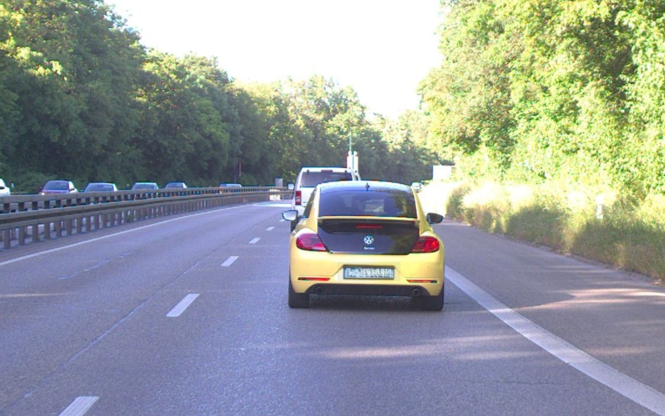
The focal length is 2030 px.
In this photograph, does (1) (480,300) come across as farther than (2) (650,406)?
Yes

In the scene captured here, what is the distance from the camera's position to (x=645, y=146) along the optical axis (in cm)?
5351

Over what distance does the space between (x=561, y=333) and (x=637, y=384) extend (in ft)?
15.6

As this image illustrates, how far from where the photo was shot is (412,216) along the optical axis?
863 inches

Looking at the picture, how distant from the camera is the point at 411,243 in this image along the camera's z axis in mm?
21672

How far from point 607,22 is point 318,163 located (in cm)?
913

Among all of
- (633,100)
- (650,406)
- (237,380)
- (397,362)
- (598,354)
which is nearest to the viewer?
(650,406)

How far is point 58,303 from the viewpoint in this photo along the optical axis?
22549 mm

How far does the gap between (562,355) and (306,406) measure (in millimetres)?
4674

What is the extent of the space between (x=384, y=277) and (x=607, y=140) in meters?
42.9

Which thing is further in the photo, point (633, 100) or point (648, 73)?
point (633, 100)

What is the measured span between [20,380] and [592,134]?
51461 mm

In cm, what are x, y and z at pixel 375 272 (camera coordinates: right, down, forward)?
(46, 68, 2163)

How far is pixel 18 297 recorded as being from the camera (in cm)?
2351

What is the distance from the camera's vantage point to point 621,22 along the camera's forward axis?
5736 centimetres

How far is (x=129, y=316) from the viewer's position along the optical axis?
69.1 ft

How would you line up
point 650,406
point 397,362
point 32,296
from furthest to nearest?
1. point 32,296
2. point 397,362
3. point 650,406

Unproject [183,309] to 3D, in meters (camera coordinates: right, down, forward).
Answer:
(-1.63, 1.10, 22.20)

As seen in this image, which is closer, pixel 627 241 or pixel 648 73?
pixel 627 241

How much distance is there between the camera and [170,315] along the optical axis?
21.3 m

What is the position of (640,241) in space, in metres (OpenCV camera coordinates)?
(5.36, 0.58, 35.30)

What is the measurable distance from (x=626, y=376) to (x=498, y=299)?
9494 millimetres

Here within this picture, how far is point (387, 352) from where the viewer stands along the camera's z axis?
17.4m
